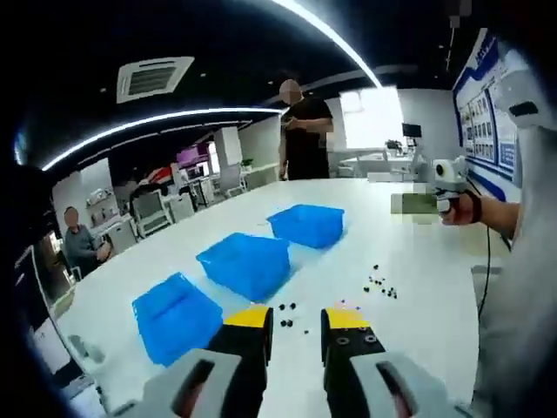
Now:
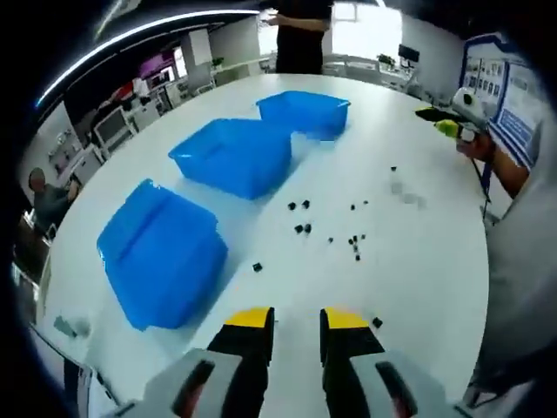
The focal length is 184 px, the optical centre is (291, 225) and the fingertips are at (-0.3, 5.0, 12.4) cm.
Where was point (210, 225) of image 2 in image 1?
[217, 315]
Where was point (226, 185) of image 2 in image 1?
[236, 287]
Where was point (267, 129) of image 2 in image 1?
[271, 244]
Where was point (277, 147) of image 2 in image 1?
[274, 260]
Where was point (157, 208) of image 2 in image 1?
[183, 296]
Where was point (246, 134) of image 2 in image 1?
[256, 248]
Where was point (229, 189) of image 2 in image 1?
[238, 290]
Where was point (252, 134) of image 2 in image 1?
[261, 247]
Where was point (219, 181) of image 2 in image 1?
[231, 283]
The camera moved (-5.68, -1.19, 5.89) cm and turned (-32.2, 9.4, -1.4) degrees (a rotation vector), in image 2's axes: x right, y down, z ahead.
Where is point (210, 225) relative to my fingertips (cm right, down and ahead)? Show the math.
Match in image 1: (217, 315)
Lens distortion: too large to triangulate
Estimated depth ≈ 13.8 cm
Right of the camera ≈ -6.5 cm
Down from the camera ≈ 0.0 cm
From the fingertips = (right, down, depth) − fingertips = (-6.5, 0.0, 13.8) − (-0.3, 5.0, 12.4) = (-6.2, -5.0, 1.4) cm
If I closed now, would that point be between the fingertips? no
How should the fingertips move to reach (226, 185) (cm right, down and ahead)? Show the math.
Match in image 1: (236, 287)
Lens distortion: small
Corrected for the turn = (236, 287) rotated by (32.2, -9.4, 1.4) degrees = (202, 179)
Shift in x = 202 − 226 = -24 px
Pixels from centre = 202 − 291 = -89 px
Depth = (focal length × move right − pixels from centre × move ahead) / shift = (184 × (-5.68) − (-89) × 5.89) / (-24) = (-1045.12 − (-524.21)) / (-24) = -520.91 / (-24) = 21.7 cm
Right of the camera ≈ -8.1 cm
Down from the camera ≈ -5.1 cm
From the fingertips = (right, down, depth) − fingertips = (-8.1, -5.1, 21.7) − (-0.3, 5.0, 12.4) = (-7.8, -10.1, 9.3) cm
If I closed now, would that point be between the fingertips? no
